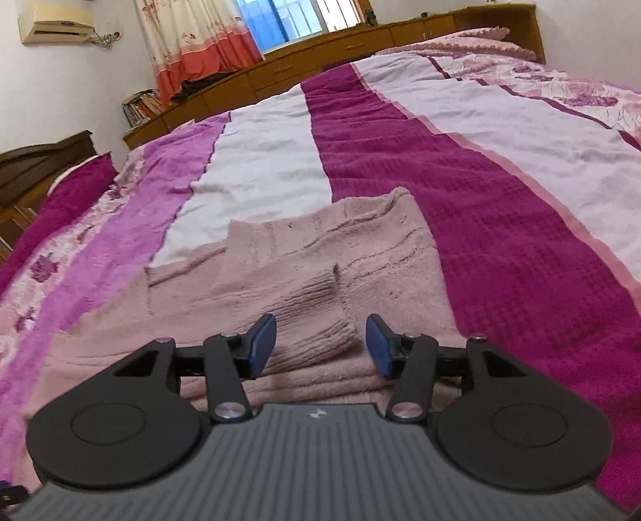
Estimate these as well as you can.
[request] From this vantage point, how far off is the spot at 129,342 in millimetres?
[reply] The spot at 129,342 lies at roughly 247 millimeters from the camera.
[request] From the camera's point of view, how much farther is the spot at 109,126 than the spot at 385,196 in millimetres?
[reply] The front-to-back separation from the spot at 385,196 back to the spot at 109,126 is 1621 millimeters.
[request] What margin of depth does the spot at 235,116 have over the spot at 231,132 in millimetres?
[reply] The depth of the spot at 235,116 minus the depth of the spot at 231,132 comes out to 127 millimeters.
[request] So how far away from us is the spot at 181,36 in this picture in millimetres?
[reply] Relative to the camera, the spot at 181,36 sits at a depth of 1847 millimeters.
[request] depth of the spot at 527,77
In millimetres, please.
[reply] The estimated depth of the spot at 527,77 from the camera is 489 millimeters.
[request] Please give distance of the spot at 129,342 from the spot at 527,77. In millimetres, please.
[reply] As the crow flies, the spot at 129,342 to the spot at 527,77 is 878 millimeters.
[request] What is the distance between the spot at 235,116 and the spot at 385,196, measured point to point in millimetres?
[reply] The spot at 235,116 and the spot at 385,196 sit about 894 millimeters from each other.
